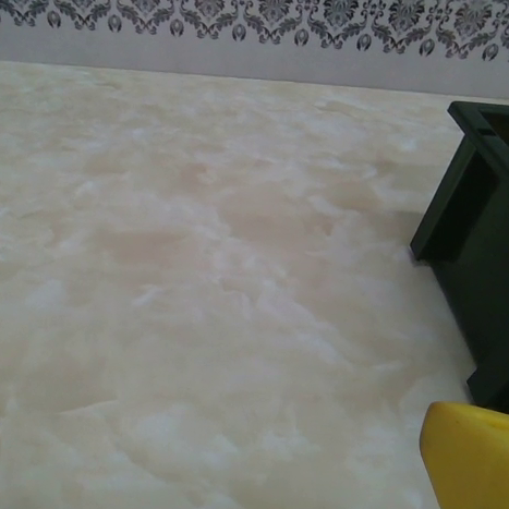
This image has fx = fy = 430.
Q: What is the Euclidean distance from the gripper fingertips to the black bin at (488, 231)?
A: 17 centimetres
